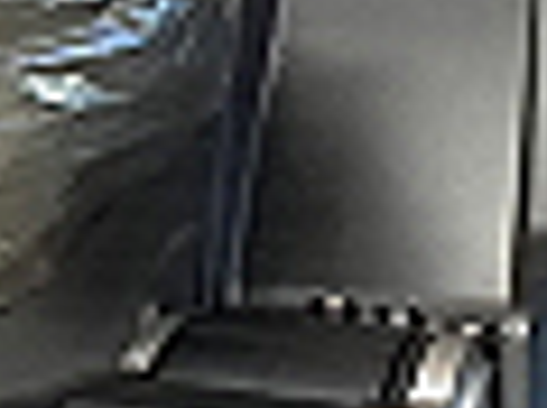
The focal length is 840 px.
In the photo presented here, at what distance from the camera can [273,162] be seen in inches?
21.25

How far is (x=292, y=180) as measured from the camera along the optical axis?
53.1 cm

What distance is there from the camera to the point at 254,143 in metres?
0.546

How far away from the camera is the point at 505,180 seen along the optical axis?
0.462m

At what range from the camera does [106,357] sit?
52.3 cm

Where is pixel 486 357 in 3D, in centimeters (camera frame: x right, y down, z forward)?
(9.3, 6.7, 36.2)

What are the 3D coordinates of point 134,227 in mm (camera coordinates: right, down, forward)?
(-88, 15, 535)

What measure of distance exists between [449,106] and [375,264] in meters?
0.104

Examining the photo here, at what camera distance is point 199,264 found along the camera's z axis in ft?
1.685

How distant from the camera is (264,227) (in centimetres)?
52.9

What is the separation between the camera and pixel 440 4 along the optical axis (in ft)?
1.715

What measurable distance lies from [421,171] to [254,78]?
13.2 centimetres

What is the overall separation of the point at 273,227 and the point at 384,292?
0.286ft

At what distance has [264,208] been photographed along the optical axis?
53.3 cm

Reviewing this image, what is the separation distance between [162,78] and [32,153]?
6.7 cm

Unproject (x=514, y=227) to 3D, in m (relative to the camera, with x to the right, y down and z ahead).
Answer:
(0.131, 0.013, 0.450)

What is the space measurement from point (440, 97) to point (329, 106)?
73mm
